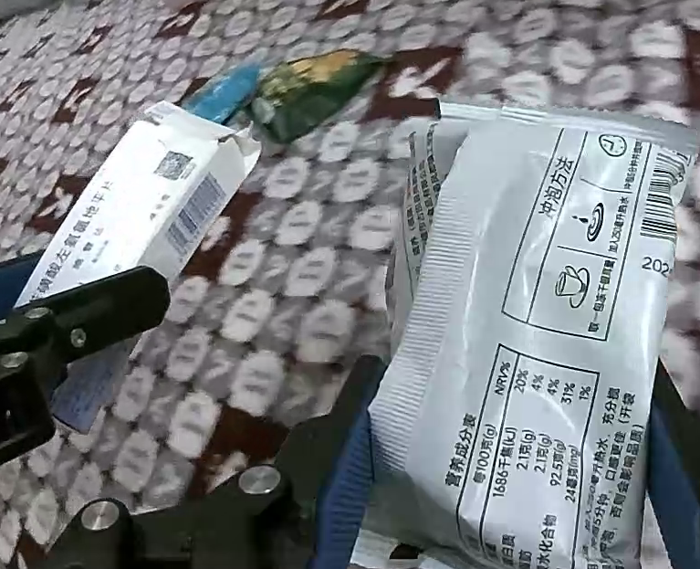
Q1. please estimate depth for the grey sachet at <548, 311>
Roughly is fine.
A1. 0.10 meters

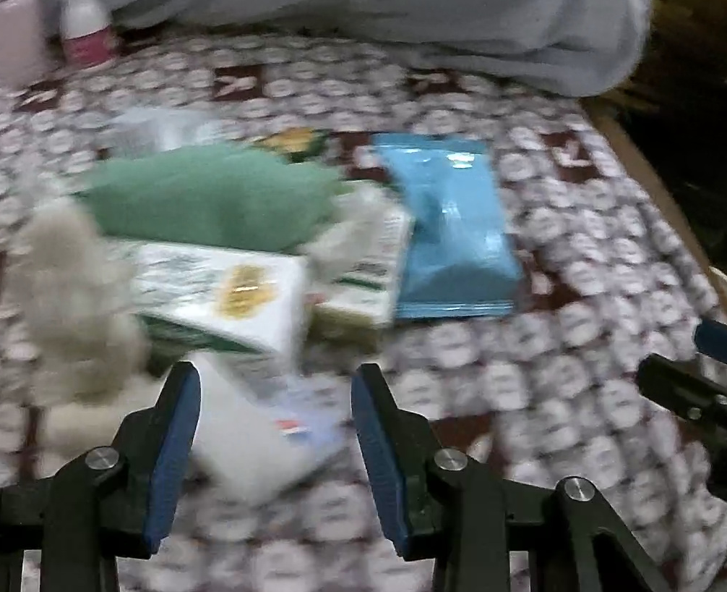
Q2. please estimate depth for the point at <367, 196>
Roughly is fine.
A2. 0.21 meters

